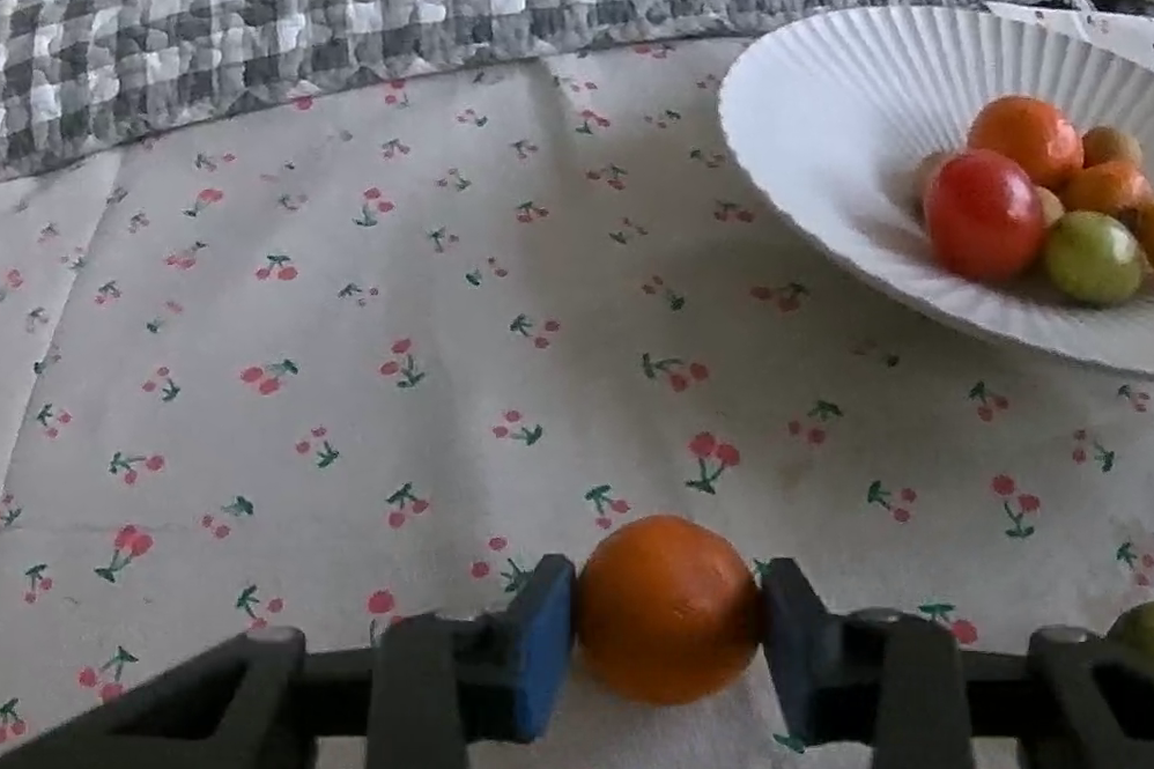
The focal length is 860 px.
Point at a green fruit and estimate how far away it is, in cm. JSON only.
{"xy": [1095, 261], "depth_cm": 22.4}
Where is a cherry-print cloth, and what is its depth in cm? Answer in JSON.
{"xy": [318, 365], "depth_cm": 23.1}
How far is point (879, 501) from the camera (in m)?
0.20
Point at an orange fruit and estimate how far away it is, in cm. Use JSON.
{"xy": [671, 616], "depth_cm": 13.4}
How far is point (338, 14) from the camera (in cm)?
32.9
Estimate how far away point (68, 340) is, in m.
0.24
